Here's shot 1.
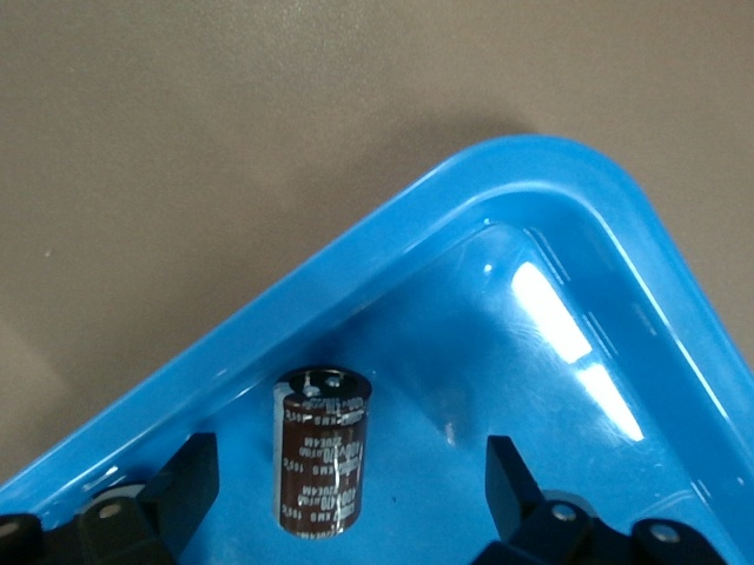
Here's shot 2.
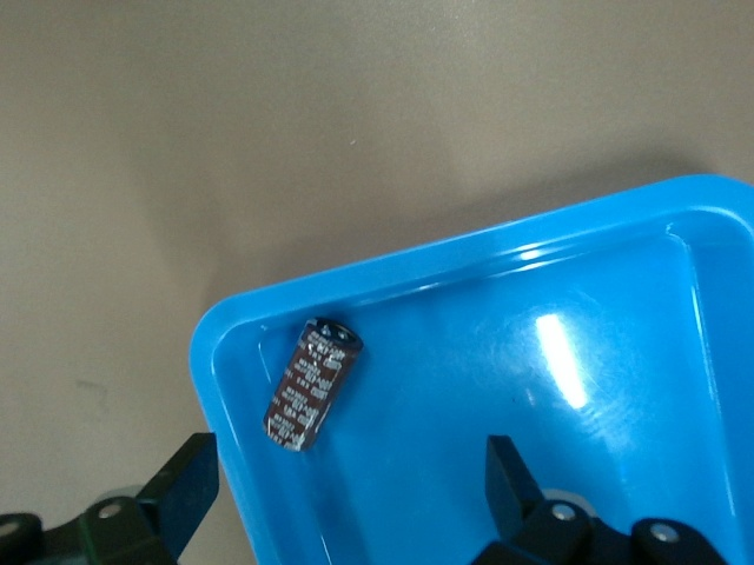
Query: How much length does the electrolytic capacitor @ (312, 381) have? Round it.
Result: 0.07 metres
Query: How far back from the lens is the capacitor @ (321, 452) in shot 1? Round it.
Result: 0.13 metres
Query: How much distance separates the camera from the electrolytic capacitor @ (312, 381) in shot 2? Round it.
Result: 0.21 metres
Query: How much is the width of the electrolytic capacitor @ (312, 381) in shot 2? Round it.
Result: 0.03 metres
